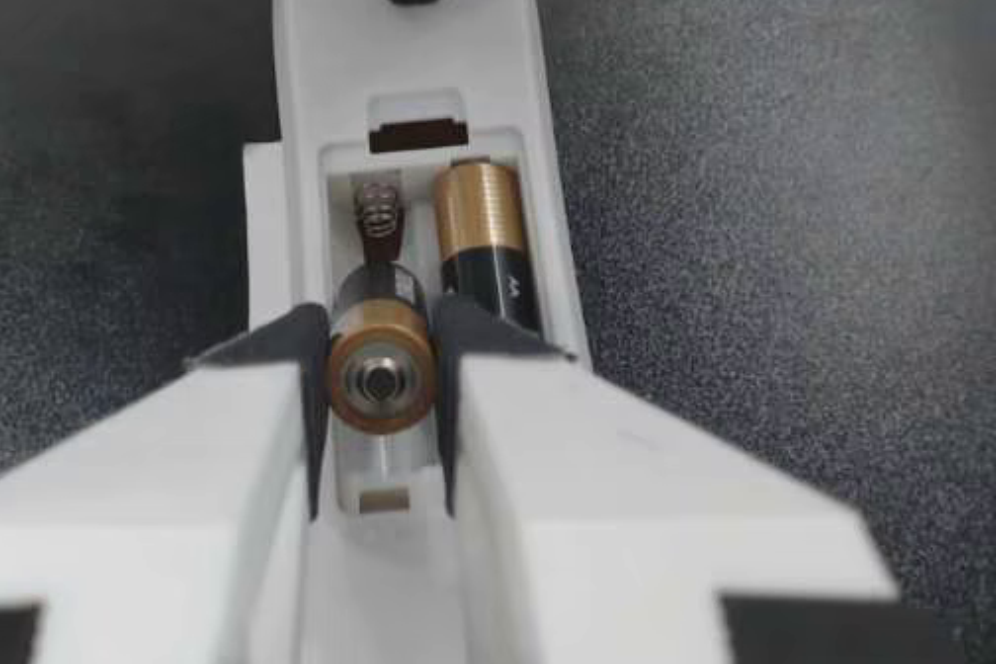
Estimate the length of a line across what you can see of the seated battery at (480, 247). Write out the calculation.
Real size ≈ 1.3 cm
Edges: (441, 253), (525, 242)
Size in the image = √((525 - 441)² + (253 - 242)²) = 85 px
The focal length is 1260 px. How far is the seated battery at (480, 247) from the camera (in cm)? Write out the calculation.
Distance from the camera = focal length · real size / size in the image = 1260 · 1.3 / 85 = 19.3 cm
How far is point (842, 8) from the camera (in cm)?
24.1
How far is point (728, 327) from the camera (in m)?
0.212
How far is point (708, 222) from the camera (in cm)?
22.1
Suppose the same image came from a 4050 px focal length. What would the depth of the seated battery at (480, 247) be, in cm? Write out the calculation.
Distance from the camera = focal length · real size / size in the image = 4050 · 1.3 / 85 = 61.9 cm
